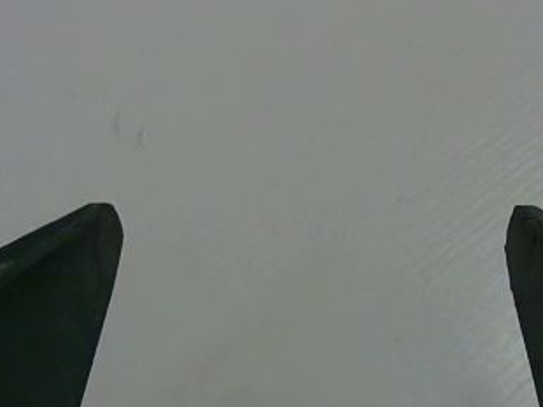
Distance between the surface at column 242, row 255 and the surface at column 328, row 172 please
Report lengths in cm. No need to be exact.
approximately 5 centimeters
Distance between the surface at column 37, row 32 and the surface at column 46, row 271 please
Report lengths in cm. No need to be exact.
approximately 32 centimeters
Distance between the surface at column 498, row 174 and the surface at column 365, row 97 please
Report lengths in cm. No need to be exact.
approximately 7 centimeters
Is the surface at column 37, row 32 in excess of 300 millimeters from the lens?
yes
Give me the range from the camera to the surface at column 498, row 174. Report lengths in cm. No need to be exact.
approximately 29 centimeters
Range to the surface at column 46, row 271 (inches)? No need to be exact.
approximately 5 inches
